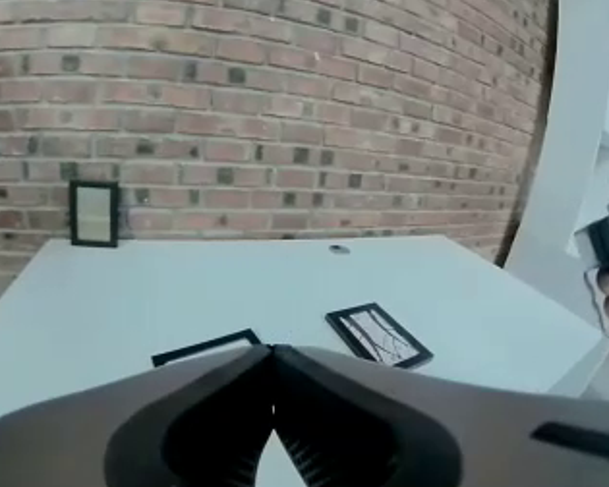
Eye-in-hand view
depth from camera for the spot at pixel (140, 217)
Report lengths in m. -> 0.628
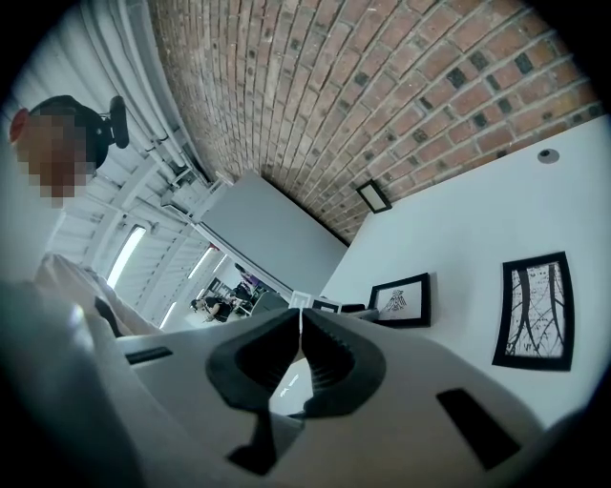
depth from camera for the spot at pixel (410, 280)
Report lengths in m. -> 0.285
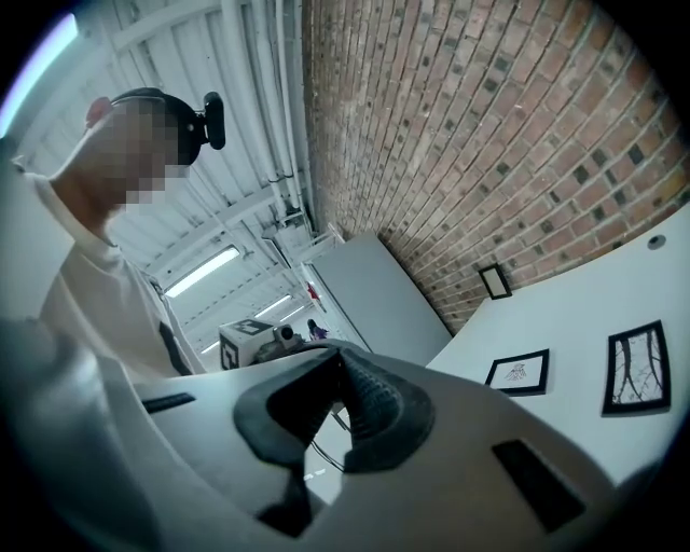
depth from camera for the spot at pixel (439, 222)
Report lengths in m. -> 0.707
